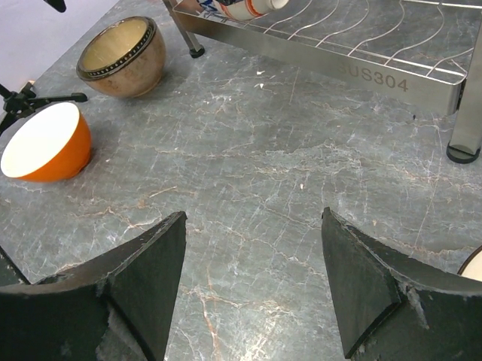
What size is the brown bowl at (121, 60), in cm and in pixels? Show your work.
Real size: about 11.7 cm
Edges: (84, 81), (163, 41)
Apparent size = sqrt((163 - 84)^2 + (81 - 41)^2) = 89 px
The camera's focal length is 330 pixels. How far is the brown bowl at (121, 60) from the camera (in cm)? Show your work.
Depth = focal length * real size / apparent size = 330 * 11.7 / 89 = 43.4 cm
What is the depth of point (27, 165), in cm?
41.5
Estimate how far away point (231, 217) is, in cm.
30.9
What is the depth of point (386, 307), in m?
0.07
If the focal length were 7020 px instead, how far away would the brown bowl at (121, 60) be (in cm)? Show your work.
Depth = focal length * real size / apparent size = 7020 * 11.7 / 89 = 922.9 cm
